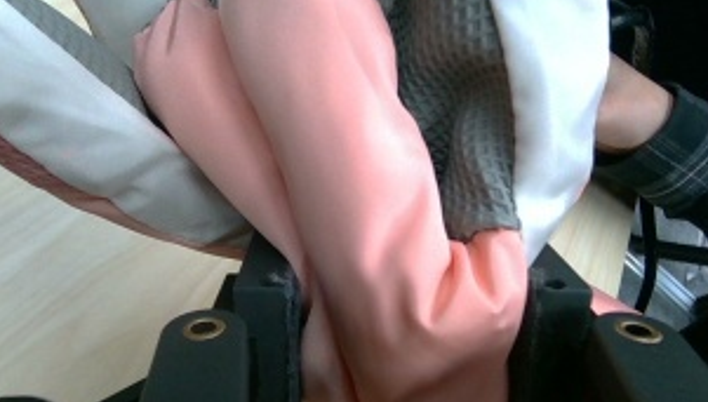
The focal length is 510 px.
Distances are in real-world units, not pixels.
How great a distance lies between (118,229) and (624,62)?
1.025 ft

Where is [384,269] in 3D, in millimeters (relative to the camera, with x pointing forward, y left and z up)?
(71, -4, -9)

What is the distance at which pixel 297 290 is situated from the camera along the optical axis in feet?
0.261

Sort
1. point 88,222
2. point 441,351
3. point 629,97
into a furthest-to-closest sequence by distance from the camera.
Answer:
point 629,97 > point 88,222 > point 441,351

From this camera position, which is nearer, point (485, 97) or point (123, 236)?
point (485, 97)

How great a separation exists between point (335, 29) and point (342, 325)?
0.043 m

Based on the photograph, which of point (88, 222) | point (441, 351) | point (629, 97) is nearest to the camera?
point (441, 351)

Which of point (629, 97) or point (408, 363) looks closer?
point (408, 363)

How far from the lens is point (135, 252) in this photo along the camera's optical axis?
0.760 feet

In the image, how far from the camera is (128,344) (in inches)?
8.39

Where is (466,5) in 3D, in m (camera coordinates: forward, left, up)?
(0.072, -0.016, 0.027)

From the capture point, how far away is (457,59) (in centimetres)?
7.6

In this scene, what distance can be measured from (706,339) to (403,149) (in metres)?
0.544

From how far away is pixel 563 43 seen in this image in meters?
0.073

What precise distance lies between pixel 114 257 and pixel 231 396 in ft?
0.639

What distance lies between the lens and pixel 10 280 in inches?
8.00

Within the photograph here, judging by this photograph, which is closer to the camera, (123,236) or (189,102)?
(189,102)

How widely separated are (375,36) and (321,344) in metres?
0.048

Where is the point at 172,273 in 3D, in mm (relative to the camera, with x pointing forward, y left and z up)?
(235, 85, -34)

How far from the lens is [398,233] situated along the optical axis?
0.235 feet

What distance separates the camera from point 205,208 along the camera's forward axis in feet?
0.289

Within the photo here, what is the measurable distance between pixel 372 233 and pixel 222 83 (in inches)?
1.33

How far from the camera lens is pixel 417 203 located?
7.3 cm
